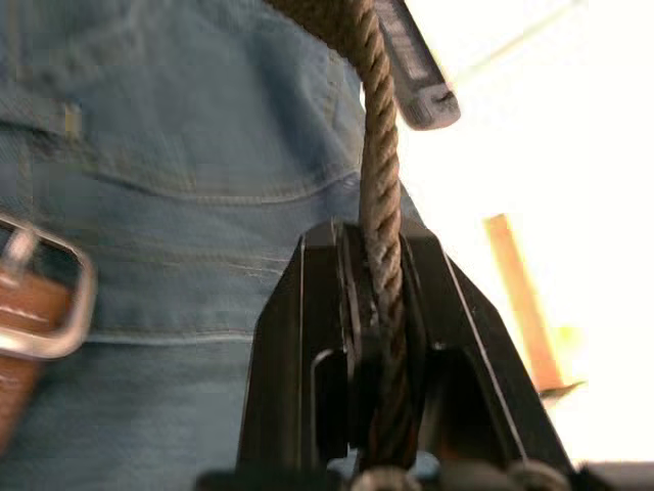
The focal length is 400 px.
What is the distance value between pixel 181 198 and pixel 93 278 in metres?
0.06

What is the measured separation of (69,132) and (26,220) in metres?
0.05

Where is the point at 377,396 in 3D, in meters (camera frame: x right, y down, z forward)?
(0.008, 0.024, 0.062)

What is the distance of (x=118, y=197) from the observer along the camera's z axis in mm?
175

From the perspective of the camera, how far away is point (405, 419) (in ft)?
0.20

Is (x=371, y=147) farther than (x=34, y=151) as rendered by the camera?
No

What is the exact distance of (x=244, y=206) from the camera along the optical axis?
22.6 centimetres

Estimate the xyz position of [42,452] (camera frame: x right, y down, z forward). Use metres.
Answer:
(-0.089, 0.065, 0.122)

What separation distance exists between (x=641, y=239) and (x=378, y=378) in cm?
54.0

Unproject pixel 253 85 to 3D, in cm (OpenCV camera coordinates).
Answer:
(-5.0, -10.8, 27.1)

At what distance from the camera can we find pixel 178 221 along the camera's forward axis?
19.3 cm

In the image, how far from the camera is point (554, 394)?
1.369 feet

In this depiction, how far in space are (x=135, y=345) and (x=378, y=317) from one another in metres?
0.13

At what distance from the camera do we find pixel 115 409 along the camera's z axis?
0.14 m

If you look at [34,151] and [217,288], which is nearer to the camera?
[34,151]

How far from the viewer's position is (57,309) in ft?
0.43

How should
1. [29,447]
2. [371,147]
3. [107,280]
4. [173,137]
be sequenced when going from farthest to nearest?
1. [173,137]
2. [107,280]
3. [29,447]
4. [371,147]

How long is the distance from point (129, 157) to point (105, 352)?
0.09 m

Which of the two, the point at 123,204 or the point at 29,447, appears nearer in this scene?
the point at 29,447

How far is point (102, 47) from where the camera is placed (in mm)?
188

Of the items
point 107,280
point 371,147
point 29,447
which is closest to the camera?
point 371,147

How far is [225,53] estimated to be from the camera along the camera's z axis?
267 mm

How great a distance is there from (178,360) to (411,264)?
0.13 m
